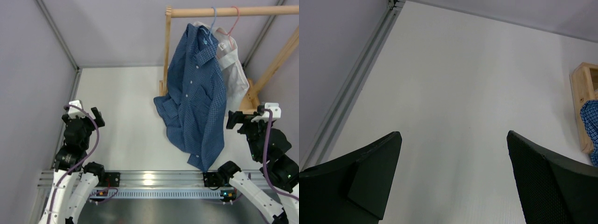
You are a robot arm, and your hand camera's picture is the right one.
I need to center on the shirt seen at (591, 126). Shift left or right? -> right
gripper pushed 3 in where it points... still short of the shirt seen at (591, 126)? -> yes
